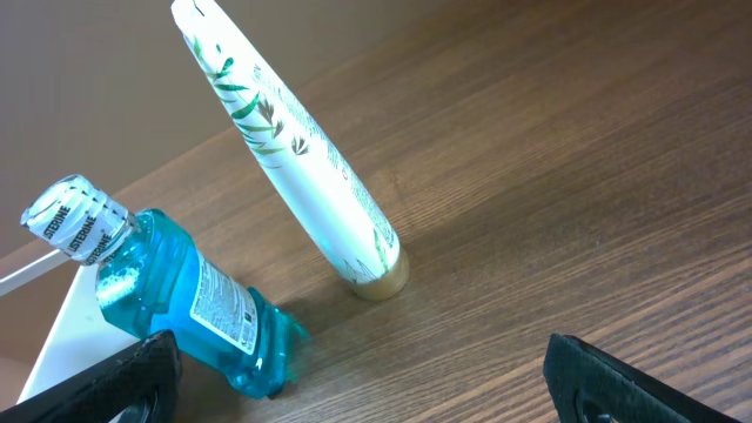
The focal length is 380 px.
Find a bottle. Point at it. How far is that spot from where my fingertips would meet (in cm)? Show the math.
Where the fingertips would meet: at (371, 350), depth ≈ 9.5 cm
Bottle: at (162, 289), depth ≈ 18.7 cm
Ahead = object depth − fingertip depth = 18.7 − 9.5 = 9.2 cm
Right of the fingertips ≈ -10.3 cm
Down from the fingertips ≈ 0.4 cm
Straight-line distance = √(ahead² + right² + down²) = √(9.2² + (-10.3)² + 0.4²) = 13.8 cm
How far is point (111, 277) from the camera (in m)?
0.18
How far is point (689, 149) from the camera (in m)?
0.26
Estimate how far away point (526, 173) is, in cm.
29.8
